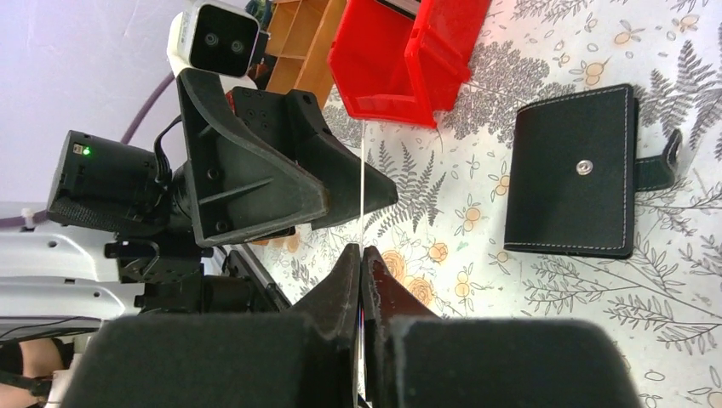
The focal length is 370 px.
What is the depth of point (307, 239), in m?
0.46
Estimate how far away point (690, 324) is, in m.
0.19
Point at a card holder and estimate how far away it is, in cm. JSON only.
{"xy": [577, 176], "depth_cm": 22.9}
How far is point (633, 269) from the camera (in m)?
0.21
